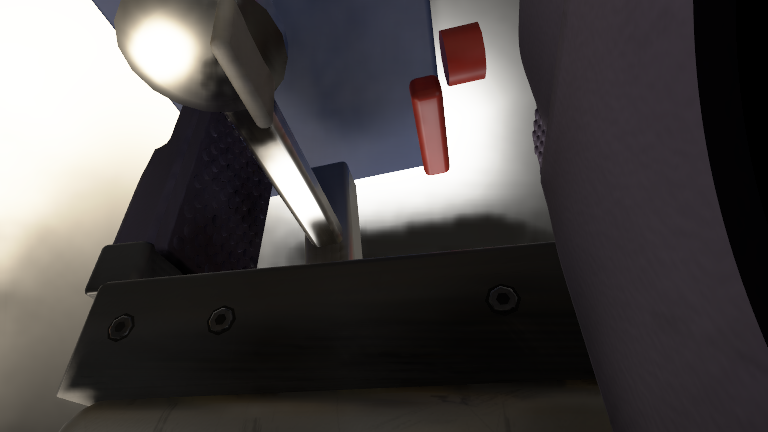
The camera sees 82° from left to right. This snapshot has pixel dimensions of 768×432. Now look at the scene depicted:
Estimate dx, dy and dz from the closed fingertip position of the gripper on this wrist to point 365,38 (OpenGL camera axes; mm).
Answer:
(-7, 25, -8)

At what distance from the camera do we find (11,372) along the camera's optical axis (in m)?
0.38

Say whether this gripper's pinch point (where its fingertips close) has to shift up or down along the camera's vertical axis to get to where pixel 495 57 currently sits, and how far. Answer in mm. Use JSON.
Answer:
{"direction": "up", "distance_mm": 27}

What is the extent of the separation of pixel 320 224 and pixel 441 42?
59mm

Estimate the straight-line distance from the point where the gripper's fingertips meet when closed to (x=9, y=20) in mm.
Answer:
114

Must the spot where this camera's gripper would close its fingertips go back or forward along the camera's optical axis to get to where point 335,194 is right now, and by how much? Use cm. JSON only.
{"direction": "forward", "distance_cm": 2.0}

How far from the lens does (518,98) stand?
0.18 m

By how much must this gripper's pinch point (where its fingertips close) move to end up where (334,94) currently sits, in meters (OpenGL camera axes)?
(-0.018, 0.012, -0.024)

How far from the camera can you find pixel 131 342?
70 mm

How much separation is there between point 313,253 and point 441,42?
71 millimetres

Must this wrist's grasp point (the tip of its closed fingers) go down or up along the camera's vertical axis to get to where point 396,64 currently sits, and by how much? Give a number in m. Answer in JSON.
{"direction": "up", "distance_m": 0.020}

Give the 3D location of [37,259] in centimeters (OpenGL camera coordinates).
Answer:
(-18.5, -2.3, -23.6)

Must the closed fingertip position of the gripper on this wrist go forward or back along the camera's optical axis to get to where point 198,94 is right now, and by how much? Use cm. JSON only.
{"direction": "back", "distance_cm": 4.6}

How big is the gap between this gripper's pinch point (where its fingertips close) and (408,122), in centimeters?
4.1

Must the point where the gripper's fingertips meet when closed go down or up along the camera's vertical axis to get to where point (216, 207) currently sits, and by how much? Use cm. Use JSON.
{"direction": "down", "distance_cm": 2.8}

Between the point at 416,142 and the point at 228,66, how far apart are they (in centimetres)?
11.8

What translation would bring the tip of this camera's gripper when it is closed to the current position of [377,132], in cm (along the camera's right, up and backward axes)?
(-0.3, 0.2, -4.2)

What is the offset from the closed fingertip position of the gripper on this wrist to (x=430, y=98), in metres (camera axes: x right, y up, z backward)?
(0.011, 0.000, 0.017)

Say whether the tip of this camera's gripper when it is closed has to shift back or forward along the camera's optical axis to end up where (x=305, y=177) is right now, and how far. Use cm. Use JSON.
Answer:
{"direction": "back", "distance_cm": 1.7}

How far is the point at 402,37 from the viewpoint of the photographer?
5.38 inches
